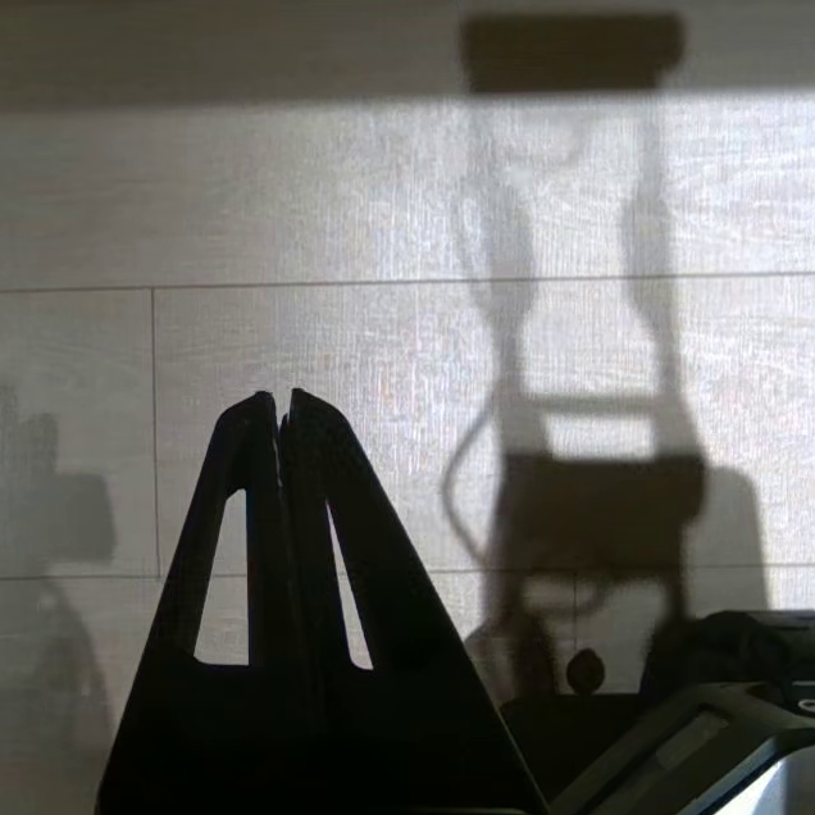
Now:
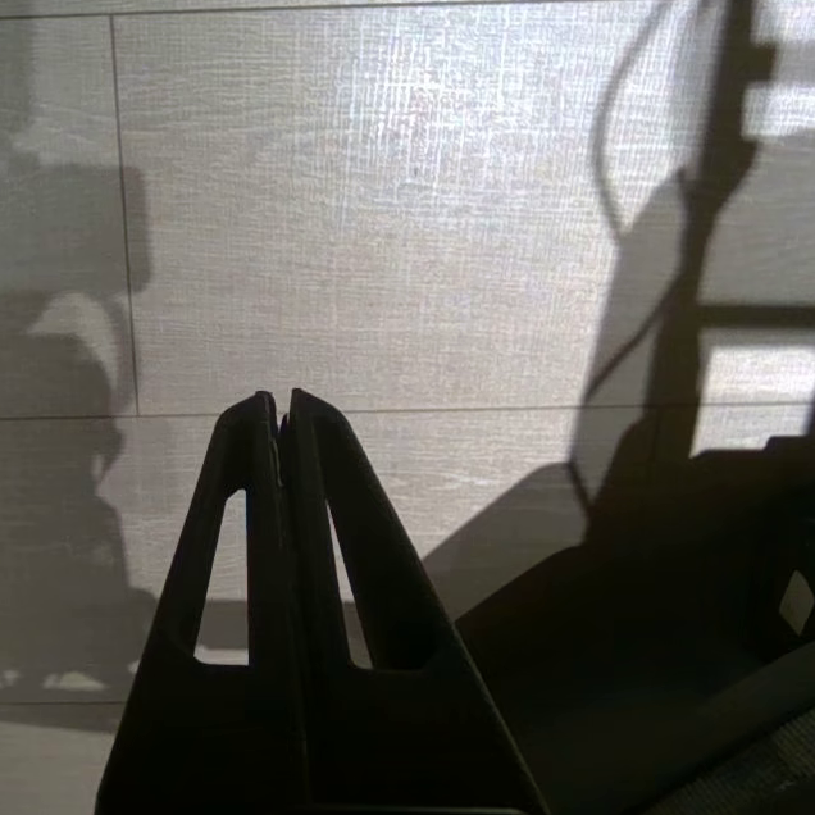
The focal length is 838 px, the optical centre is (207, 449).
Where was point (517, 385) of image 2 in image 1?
[456, 550]
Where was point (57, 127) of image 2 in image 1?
[109, 359]
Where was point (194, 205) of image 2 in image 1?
[205, 412]
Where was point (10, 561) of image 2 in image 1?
[44, 706]
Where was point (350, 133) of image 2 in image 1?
[315, 364]
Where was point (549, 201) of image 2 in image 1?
[461, 411]
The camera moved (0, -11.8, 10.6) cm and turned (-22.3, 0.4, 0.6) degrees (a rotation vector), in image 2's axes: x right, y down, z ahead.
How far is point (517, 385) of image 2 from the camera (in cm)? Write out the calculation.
Same point in image 1: (456, 550)
Lens distortion: small
With the camera's turn undone = (456, 550) rotated by (22.3, -0.4, -0.6) degrees = (456, 215)
Shift in y = 215 - 385 = -170 px
Pixels from centre = 215 - 449 = -234 px
Depth = (focal length · move down - pixels from centre · move ahead) / shift = (838 · (-11.8) - (-234) · 10.6) / (-170) = (-9888.4 - (-2480.4)) / (-170) = -7408 / (-170) = 43.6 cm
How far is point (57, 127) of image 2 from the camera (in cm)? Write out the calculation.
Same point in image 1: (109, 359)
Lens distortion: small
With the camera's turn undone = (109, 359) rotated by (22.3, -0.4, -0.6) degrees = (87, -4)
Shift in y = -4 - 127 = -131 px
Pixels from centre = -4 - 449 = -453 px
Depth = (focal length · move down - pixels from centre · move ahead) / shift = (838 · (-11.8) - (-453) · 10.6) / (-131) = (-9888.4 - (-4801.8)) / (-131) = -5086.6 / (-131) = 38.8 cm
